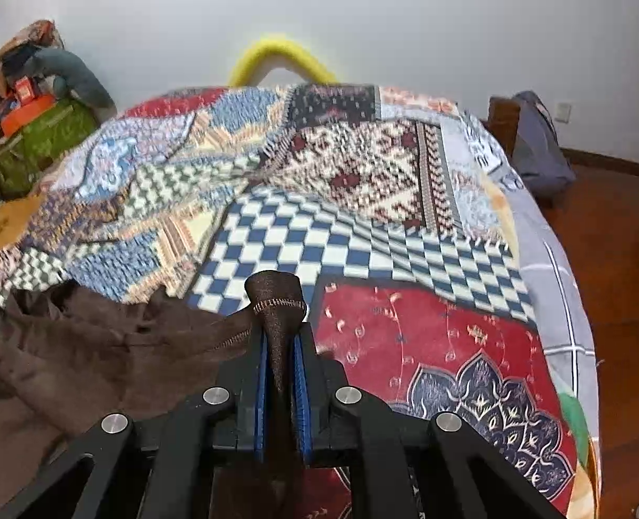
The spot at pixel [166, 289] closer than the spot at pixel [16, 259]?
Yes
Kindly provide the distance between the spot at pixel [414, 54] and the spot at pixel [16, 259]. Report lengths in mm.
About 1361 mm
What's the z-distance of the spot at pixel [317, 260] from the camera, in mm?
About 209 mm
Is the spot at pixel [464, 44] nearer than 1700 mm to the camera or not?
Yes
